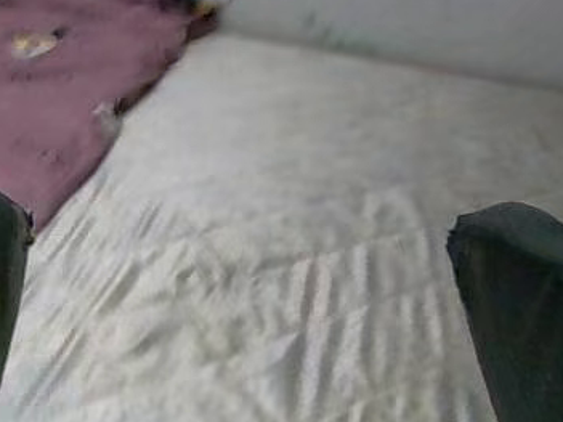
<question>Distance of the surface at (238, 262) from the lens?
A) 44.1cm B) 126.0cm C) 74.6cm</question>
<answer>C</answer>
<question>Depth reading at the surface at (7, 255)?
A) 3.9cm B) 8.6cm C) 18.8cm</question>
<answer>B</answer>
<question>does the camera sit more than 100cm from the surface at (283, 215)
A) Yes B) No</question>
<answer>B</answer>
<question>When you look at this picture and think about how far things are from the camera, which would you say is nearer, the surface at (185, 395) or the surface at (243, 217)?
A) the surface at (243, 217) B) the surface at (185, 395)</question>
<answer>B</answer>
<question>Measure the straight-line distance from the surface at (7, 255) to the surface at (238, 262).
A) 66.2cm B) 33.3cm</question>
<answer>A</answer>
<question>From this vantage point, how far off is the surface at (7, 133)?
A) 177.3cm B) 41.7cm C) 86.0cm D) 365.8cm</question>
<answer>C</answer>
